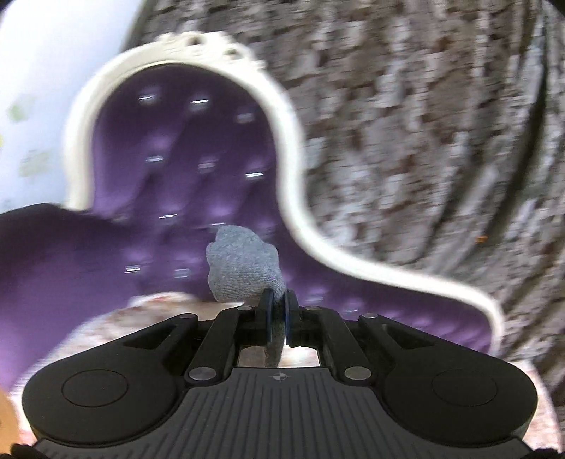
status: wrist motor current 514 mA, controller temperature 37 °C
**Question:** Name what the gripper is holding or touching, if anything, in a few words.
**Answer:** a piece of grey cloth

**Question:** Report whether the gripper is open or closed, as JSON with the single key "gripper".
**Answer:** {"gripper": "closed"}

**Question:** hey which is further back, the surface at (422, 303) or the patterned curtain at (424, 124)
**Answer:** surface at (422, 303)

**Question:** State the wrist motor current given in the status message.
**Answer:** The wrist motor current is 514 mA.

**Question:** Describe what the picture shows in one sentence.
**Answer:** A black gripper holds up a piece of grey fabric in front of a purple tufted sofa with a cream-coloured frame, with a patterned grey-brown curtain behind it.

